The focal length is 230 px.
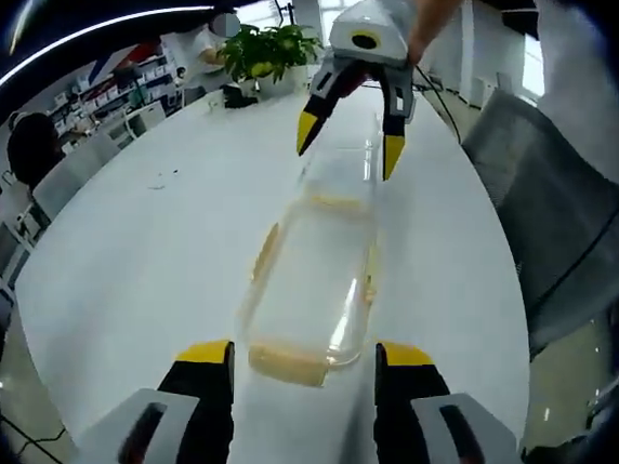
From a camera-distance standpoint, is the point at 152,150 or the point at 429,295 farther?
the point at 152,150

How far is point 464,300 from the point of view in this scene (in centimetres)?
18.2

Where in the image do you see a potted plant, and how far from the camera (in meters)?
(266, 49), 0.592 meters

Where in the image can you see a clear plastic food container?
[312, 279]

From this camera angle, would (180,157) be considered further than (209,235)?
Yes

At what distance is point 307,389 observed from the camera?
148 mm

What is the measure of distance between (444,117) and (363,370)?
341.5 centimetres

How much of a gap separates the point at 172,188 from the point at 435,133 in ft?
1.886

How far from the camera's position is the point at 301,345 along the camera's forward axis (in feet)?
0.570

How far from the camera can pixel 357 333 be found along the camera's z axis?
177 millimetres

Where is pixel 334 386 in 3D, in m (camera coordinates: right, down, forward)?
(0.020, 0.120, 0.148)

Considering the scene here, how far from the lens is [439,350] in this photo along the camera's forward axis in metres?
0.155

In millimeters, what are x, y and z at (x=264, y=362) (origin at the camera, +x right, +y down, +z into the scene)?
(-37, 107, 164)

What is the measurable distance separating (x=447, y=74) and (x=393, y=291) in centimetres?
534.1

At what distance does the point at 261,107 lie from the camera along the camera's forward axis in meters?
0.657

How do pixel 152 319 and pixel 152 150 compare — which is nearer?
pixel 152 319

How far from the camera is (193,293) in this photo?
215 mm

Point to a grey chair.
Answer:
(569, 220)

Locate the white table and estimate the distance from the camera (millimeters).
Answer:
(158, 252), 260 millimeters

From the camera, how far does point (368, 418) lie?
12.6 cm

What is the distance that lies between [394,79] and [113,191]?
0.645m
